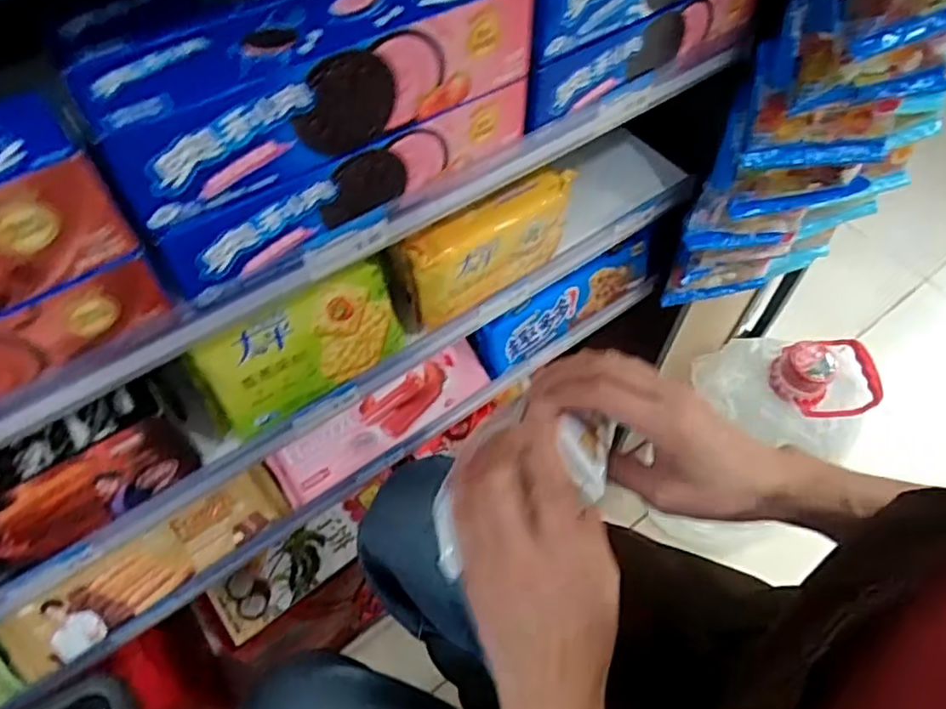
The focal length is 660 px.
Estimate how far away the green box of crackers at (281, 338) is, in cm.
44.4
